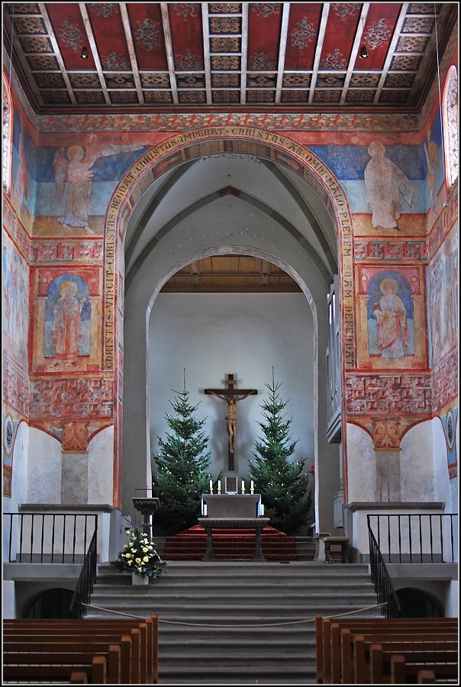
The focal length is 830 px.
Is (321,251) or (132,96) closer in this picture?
(132,96)

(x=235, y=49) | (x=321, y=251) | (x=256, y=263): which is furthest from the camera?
(x=256, y=263)

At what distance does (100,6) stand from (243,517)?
374 inches

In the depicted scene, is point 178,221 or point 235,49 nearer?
point 235,49

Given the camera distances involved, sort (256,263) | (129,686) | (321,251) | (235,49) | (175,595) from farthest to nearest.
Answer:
(256,263), (321,251), (235,49), (175,595), (129,686)

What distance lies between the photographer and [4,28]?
1373cm

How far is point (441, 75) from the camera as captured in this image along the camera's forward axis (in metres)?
14.5

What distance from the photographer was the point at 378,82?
51.9ft

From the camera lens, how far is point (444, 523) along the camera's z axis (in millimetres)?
14211

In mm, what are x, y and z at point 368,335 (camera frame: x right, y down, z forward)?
(2610, -152, 15656)

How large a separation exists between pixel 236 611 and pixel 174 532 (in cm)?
1100

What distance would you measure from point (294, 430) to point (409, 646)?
1922cm

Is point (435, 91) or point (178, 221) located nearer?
point (435, 91)

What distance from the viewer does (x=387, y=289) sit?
15859 mm

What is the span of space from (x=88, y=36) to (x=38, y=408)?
6712 mm

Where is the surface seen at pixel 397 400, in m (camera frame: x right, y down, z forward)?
(3.09, 1.05, 15.30)

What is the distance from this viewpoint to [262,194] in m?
21.0

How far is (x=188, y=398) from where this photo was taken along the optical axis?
86.9 feet

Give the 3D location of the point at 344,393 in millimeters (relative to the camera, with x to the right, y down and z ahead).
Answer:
(2134, 935, 15453)

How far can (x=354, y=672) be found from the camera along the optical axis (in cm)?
686

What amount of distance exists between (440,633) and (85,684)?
3.34 m

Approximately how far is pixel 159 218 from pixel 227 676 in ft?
42.7

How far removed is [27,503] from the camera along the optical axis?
14688mm
